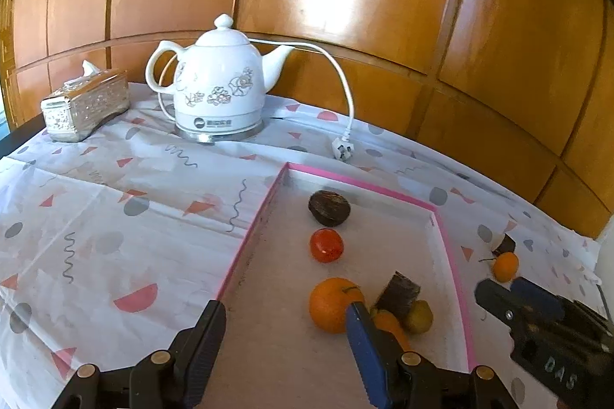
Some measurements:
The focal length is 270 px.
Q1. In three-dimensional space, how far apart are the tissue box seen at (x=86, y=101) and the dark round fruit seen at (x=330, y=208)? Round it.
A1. 46cm

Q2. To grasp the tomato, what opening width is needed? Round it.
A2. 3cm

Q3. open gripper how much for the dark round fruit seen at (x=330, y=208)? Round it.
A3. 4cm

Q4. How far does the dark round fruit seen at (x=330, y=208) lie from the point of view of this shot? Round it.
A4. 25cm

